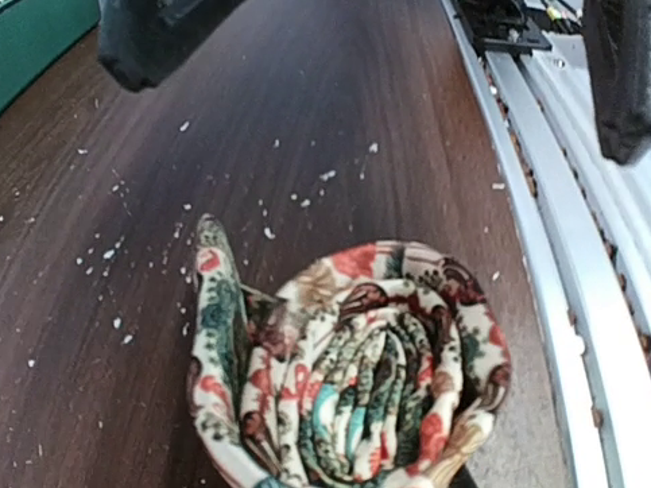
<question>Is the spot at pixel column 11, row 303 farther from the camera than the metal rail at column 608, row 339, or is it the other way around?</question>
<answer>That would be the spot at pixel column 11, row 303.</answer>
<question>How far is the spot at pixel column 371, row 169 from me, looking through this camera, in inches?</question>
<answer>About 8.8 in from the camera.</answer>
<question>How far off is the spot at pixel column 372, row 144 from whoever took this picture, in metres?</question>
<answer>About 0.239 m from the camera.</answer>
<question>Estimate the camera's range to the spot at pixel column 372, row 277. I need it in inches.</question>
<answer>About 4.4 in from the camera.</answer>
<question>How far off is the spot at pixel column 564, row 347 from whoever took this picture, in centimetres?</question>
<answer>Approximately 14.9 cm.</answer>
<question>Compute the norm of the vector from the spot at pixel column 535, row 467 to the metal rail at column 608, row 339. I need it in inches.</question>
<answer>It comes to 2.4 in.</answer>
